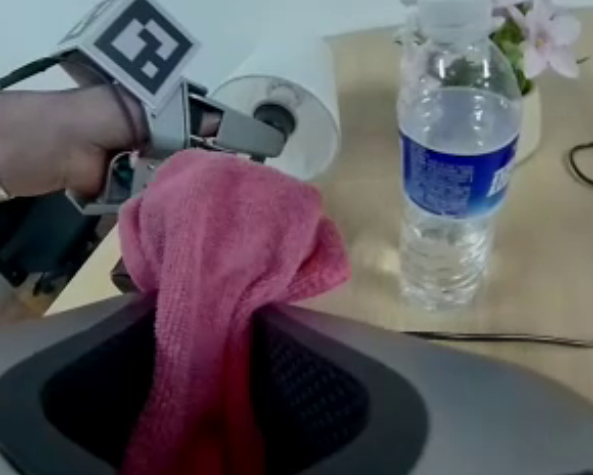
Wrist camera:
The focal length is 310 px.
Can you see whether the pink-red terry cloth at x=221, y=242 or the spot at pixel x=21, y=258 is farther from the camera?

I think the spot at pixel x=21, y=258.

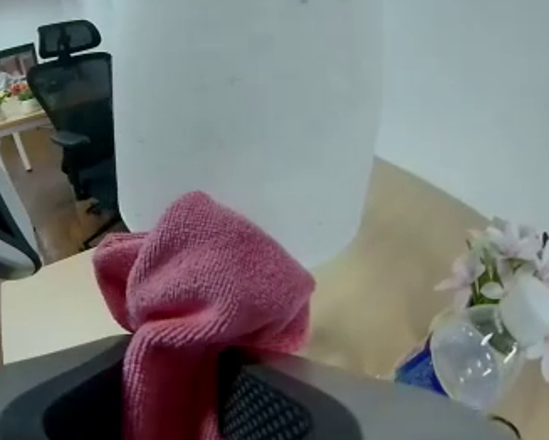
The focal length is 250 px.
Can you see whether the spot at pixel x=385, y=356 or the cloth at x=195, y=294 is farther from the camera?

I think the spot at pixel x=385, y=356.

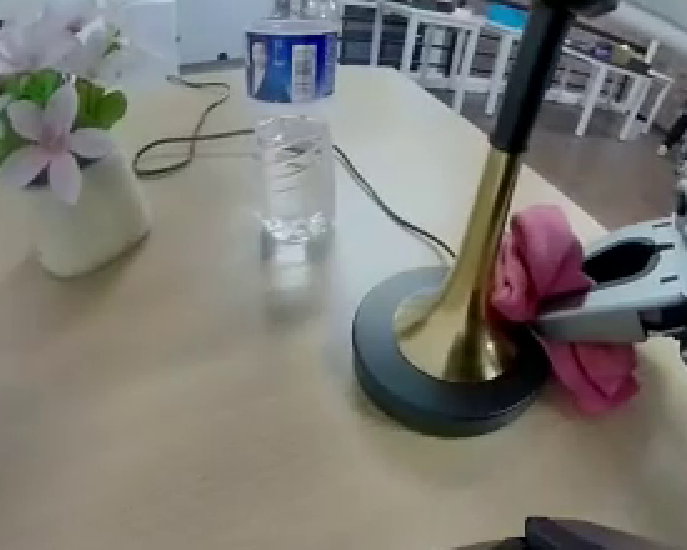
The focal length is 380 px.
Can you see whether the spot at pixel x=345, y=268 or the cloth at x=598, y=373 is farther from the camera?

I think the spot at pixel x=345, y=268.

